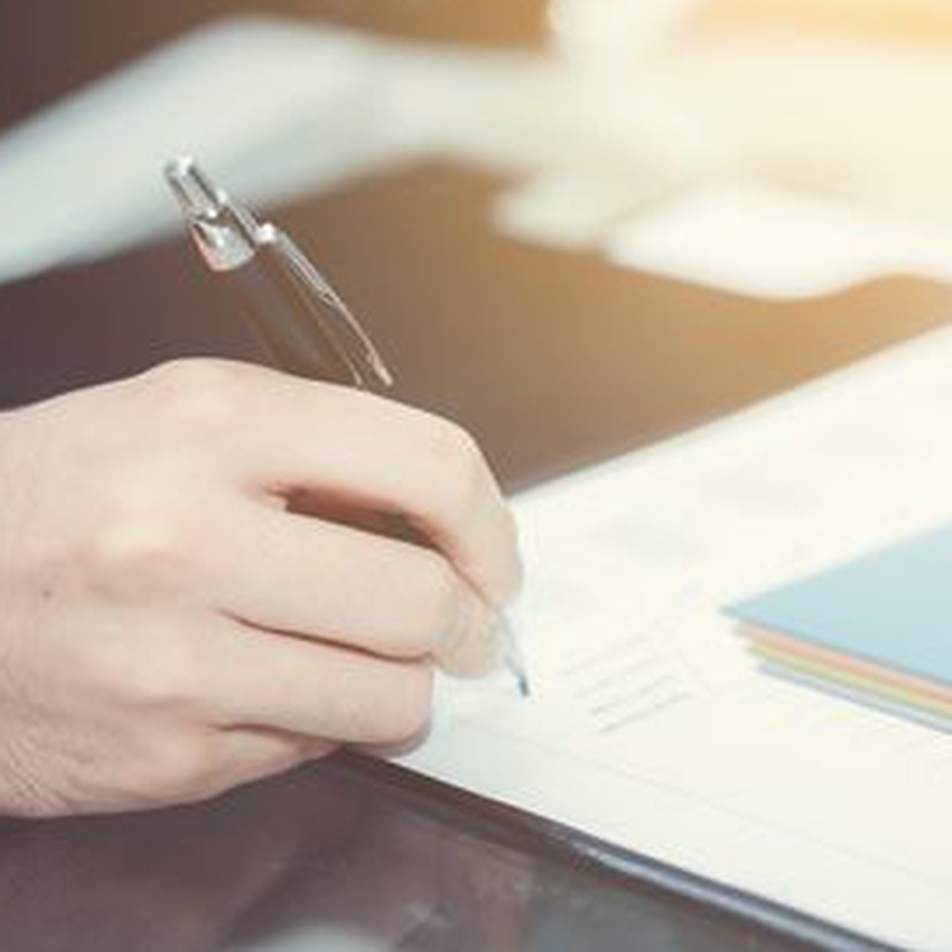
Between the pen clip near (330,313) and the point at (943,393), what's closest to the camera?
Pretty sure it's the pen clip near (330,313).

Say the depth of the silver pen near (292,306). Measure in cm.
Estimated at 57.0 cm.

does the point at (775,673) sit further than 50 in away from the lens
no

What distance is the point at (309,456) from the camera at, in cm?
Somewhere near 54.0 cm.

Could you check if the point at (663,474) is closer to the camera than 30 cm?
no

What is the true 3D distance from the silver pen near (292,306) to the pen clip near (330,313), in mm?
Estimated: 7 mm.

